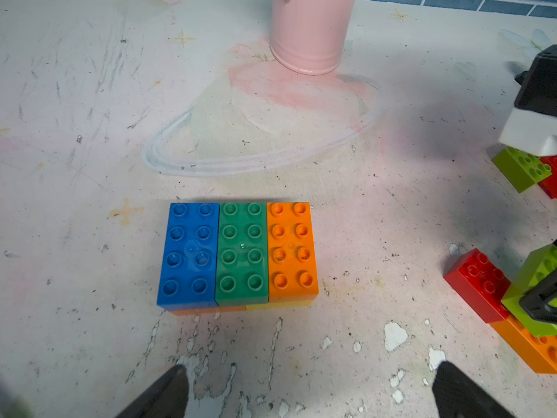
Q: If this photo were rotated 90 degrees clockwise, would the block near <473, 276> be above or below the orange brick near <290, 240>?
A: Below.
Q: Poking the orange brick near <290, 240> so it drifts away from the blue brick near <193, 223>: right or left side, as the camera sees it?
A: Left.
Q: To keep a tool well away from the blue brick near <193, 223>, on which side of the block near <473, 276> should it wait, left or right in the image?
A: Right.
